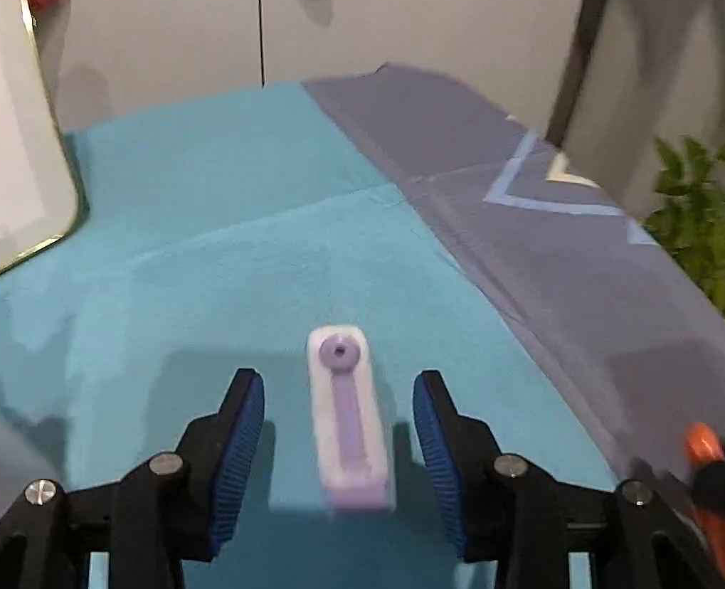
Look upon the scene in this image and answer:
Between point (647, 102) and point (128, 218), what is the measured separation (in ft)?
2.598

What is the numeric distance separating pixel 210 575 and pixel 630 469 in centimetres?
16.6

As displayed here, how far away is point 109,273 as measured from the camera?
0.195 meters

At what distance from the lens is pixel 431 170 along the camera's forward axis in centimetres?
27.2

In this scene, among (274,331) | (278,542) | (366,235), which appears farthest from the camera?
(366,235)

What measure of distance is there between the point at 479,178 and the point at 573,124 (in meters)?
0.658

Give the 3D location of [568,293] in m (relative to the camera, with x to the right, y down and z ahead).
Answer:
(0.108, 0.000, 0.211)

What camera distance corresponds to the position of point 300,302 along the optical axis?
0.195 metres

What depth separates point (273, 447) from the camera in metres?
0.150

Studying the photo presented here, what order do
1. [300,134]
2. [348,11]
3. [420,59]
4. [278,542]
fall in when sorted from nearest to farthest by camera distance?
[278,542] → [300,134] → [348,11] → [420,59]

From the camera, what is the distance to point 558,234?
0.241 m

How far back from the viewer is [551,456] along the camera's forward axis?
0.502ft

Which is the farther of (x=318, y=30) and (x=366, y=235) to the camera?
(x=318, y=30)

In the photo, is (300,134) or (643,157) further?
(643,157)

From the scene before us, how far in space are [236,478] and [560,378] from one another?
148mm

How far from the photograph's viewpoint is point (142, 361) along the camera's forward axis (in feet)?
0.546

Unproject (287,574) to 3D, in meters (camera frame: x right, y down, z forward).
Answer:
(-0.023, 0.092, 0.120)

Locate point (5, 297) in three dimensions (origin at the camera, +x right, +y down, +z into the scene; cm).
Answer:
(-19.1, 0.5, 17.6)

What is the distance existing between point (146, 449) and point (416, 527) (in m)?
0.102

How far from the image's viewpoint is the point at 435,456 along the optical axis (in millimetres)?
93

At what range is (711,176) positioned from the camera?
1.263ft

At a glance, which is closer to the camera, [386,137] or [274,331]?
[274,331]

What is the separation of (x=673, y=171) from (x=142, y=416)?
22.36 inches
